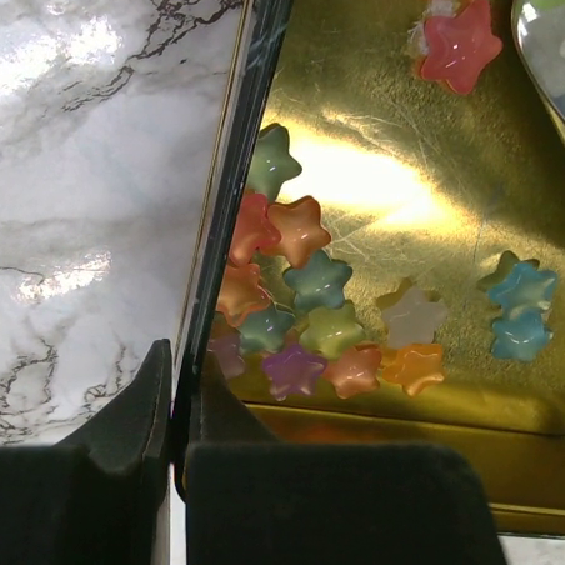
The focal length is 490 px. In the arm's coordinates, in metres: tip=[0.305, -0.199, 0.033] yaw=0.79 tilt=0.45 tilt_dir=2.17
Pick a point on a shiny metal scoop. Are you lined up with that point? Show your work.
Shiny metal scoop: pixel (564, 46)
Where the gripper would land: (192, 331)
Gap right in the image ≈ 0.097 m
Gap up in the image ≈ 0.085 m
Image right, in the arm's axes = (cos(yaw), sin(yaw)) = (cos(0.79), sin(0.79)) = (0.704, 0.710)
Image up, in the arm's axes = (-sin(yaw), cos(yaw)) = (-0.710, 0.704)
Move = gap right × image right + gap up × image up = 0.097 × (0.704, 0.710) + 0.085 × (-0.710, 0.704) = (0.008, 0.129) m
Goal = tip + move = (0.305, -0.199) + (0.008, 0.129) = (0.313, -0.070) m
Length of the move = √(0.008² + 0.129²) = 0.129 m
Lined up (within 0.02 m)? 0.129 ≥ 0.02, so no
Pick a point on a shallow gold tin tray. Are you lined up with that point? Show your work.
Shallow gold tin tray: pixel (430, 180)
Where the gripper would land: (192, 331)
Gap right in the image ≈ 0.071 m
Gap up in the image ≈ 0.051 m
Image right, in the arm's axes = (cos(yaw), sin(yaw)) = (cos(0.79), sin(0.79)) = (0.704, 0.710)
Image up, in the arm's axes = (-sin(yaw), cos(yaw)) = (-0.710, 0.704)
Move = gap right × image right + gap up × image up = 0.071 × (0.704, 0.710) + 0.051 × (-0.710, 0.704) = (0.014, 0.086) m
Goal = tip + move = (0.305, -0.199) + (0.014, 0.086) = (0.319, -0.113) m
Length of the move = √(0.014² + 0.086²) = 0.087 m
Lined up (within 0.02 m)? 0.087 ≥ 0.02, so no
